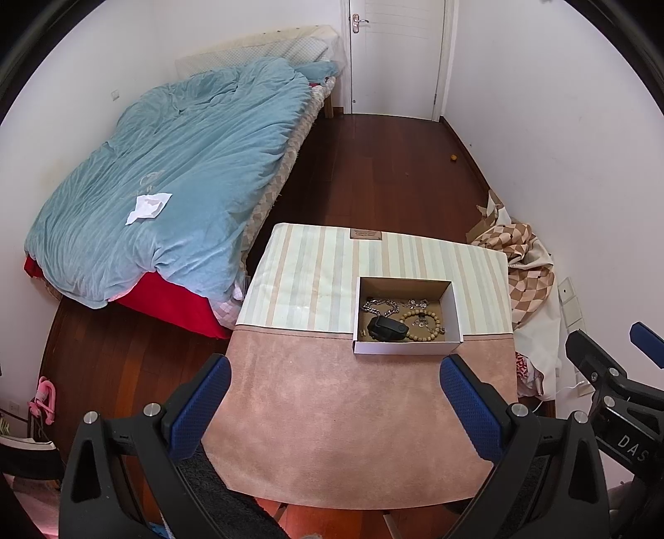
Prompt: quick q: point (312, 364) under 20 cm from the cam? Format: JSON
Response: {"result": false}

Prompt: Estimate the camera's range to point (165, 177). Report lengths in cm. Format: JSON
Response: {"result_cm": 59.0}

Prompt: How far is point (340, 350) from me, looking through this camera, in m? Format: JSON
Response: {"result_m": 0.441}

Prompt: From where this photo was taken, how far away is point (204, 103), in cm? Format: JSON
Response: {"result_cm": 119.5}

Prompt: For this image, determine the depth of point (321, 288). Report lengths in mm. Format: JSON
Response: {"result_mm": 513}

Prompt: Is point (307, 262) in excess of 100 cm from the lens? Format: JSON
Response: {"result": false}

